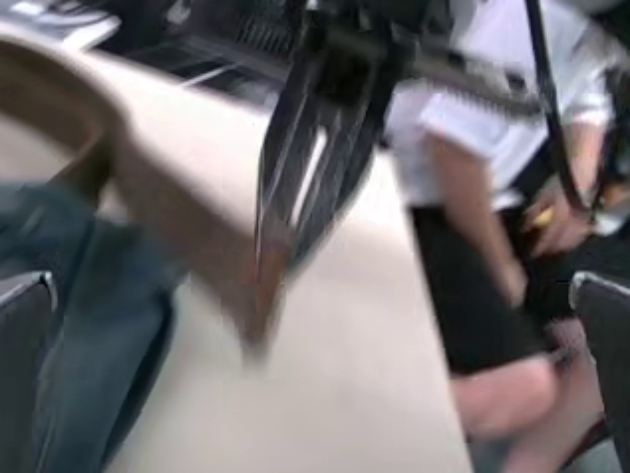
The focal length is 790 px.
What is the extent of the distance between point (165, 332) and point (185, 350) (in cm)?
2.8

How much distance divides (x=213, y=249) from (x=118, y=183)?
9.5cm

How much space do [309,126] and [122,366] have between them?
0.360 ft

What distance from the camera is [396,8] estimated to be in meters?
0.239

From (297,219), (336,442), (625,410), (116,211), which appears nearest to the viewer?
(625,410)

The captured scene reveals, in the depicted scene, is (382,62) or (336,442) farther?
(336,442)

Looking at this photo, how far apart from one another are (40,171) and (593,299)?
1.197 feet

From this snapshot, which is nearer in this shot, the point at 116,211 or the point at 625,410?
the point at 625,410

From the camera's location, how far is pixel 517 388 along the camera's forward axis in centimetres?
102.1

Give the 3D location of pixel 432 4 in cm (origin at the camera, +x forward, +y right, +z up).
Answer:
(24.2, 3.5, 7.0)

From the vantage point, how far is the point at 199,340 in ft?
1.117

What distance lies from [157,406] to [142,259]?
7.2cm

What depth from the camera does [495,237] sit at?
101.9 cm

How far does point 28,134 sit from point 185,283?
0.507ft

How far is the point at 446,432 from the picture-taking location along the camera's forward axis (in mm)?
349

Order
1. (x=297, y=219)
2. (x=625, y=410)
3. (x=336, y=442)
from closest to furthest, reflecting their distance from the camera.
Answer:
(x=625, y=410) → (x=297, y=219) → (x=336, y=442)

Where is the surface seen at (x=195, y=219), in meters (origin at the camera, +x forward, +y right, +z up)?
(0.336, -0.052, 0.007)

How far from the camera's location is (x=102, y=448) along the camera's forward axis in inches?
9.50

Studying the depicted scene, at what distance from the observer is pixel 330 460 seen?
304 millimetres

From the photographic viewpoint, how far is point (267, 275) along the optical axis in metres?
0.238

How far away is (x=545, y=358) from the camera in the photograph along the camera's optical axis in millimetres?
1036

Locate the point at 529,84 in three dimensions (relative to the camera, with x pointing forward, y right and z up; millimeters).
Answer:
(264, 70, 50)
